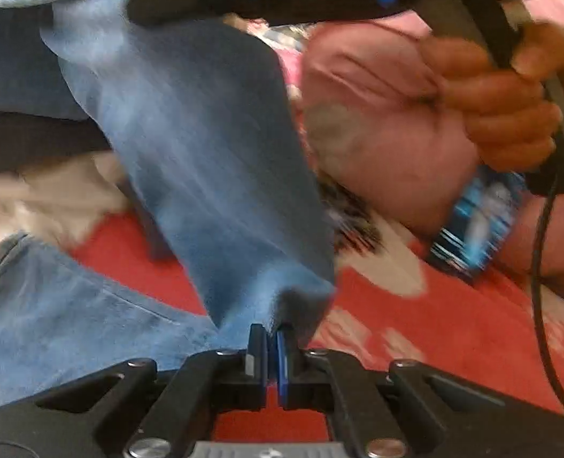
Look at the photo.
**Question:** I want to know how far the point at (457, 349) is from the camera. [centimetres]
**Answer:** 29 centimetres

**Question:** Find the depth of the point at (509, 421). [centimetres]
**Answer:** 6 centimetres

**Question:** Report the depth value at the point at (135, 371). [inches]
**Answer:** 3 inches

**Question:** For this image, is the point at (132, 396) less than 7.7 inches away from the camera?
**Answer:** yes

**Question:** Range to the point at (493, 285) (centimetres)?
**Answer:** 37 centimetres

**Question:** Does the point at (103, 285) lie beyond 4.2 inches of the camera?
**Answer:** yes

